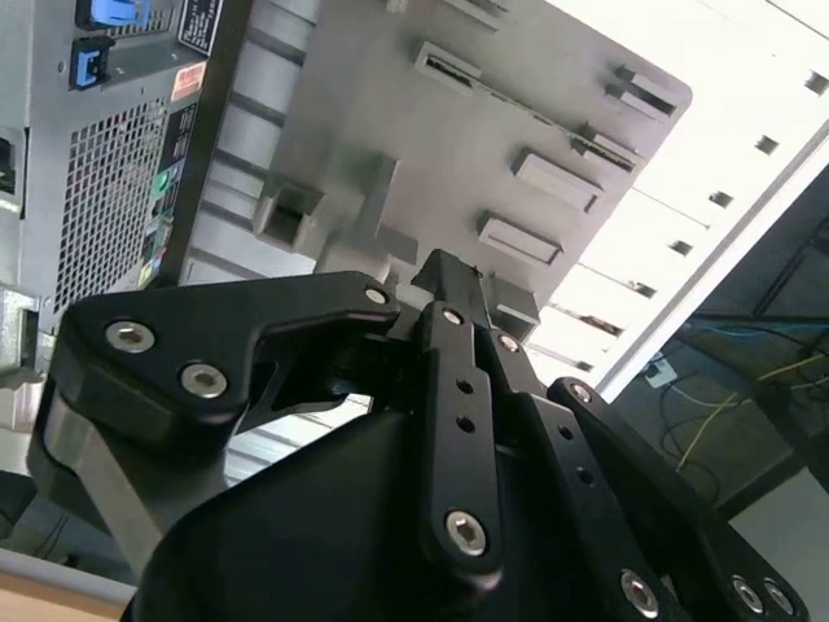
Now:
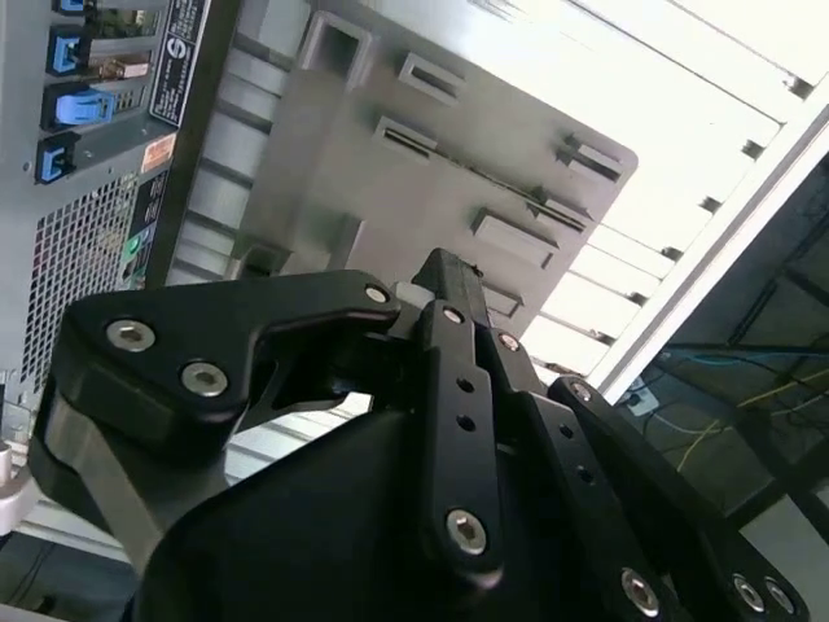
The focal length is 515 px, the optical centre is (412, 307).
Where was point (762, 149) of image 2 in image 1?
[826, 83]
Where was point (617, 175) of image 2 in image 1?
[671, 108]
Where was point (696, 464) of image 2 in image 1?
[712, 437]
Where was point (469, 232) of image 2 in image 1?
[509, 173]
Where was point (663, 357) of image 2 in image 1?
[685, 327]
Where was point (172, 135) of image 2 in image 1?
[202, 63]
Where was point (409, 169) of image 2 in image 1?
[449, 103]
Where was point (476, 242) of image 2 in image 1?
[516, 183]
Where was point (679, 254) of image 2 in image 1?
[728, 200]
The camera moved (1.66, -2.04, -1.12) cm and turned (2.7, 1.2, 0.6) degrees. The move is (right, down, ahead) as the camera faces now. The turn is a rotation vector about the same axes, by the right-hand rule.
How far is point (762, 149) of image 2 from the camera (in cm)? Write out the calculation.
In image 1: (826, 83)
Lens distortion: small
With the camera's turn undone = (826, 83) rotated by (-2.7, -1.2, -0.6) degrees = (799, 111)
Disparity in y = 111 - 149 = -38 px
Pixels from centre = 111 - 307 = -196 px
Depth = (focal length * move down - pixels from centre * move ahead) / disparity = (515 * (-2.04) - (-196) * (-1.12)) / (-38) = (-1050.6 - 219.52) / (-38) = -1270.12 / (-38) = 33.4 cm
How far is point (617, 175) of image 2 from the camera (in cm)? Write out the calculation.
In image 1: (671, 108)
Lens distortion: small
With the camera's turn undone = (671, 108) rotated by (-2.7, -1.2, -0.6) degrees = (652, 135)
Disparity in y = 135 - 175 = -40 px
Pixels from centre = 135 - 307 = -172 px
Depth = (focal length * move down - pixels from centre * move ahead) / disparity = (515 * (-2.04) - (-172) * (-1.12)) / (-40) = (-1050.6 - 192.64) / (-40) = -1243.24 / (-40) = 31.1 cm
